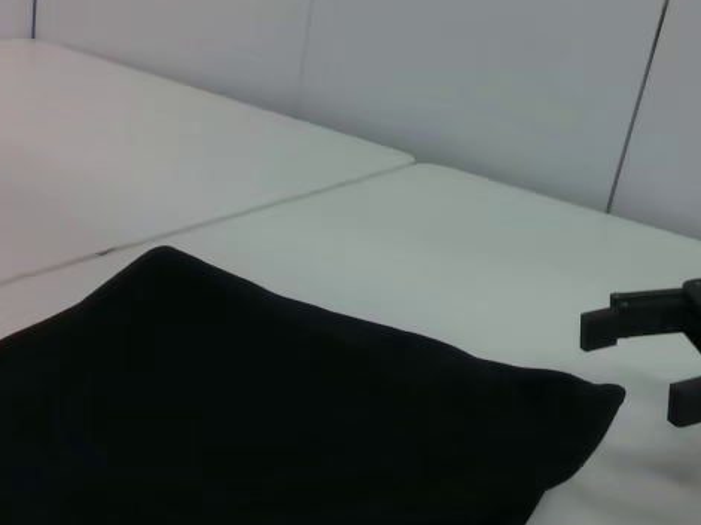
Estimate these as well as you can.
1. The spot at pixel x=548, y=516 is how far from the camera? (Unit: mm) Leave out the unit.
379
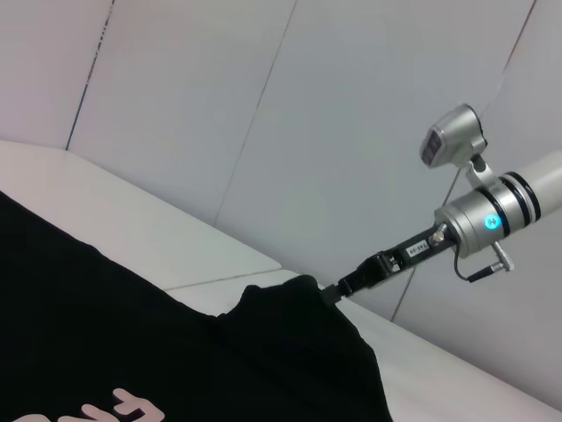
2. The spot at pixel x=130, y=46 is how far from the camera? (Unit: mm) Leave out the unit.
1058
